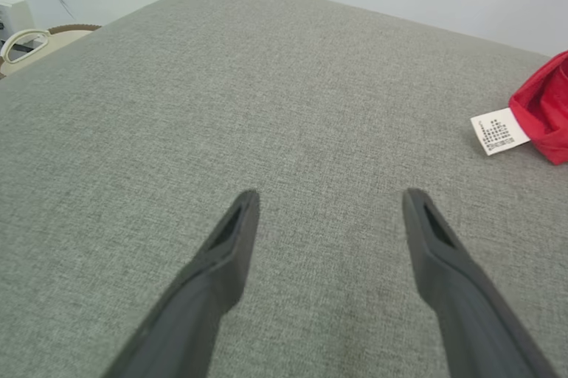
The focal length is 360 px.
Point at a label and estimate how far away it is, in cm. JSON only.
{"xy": [499, 130], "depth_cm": 21.5}
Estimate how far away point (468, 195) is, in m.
0.194
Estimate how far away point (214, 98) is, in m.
0.227
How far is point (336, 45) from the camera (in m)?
0.301
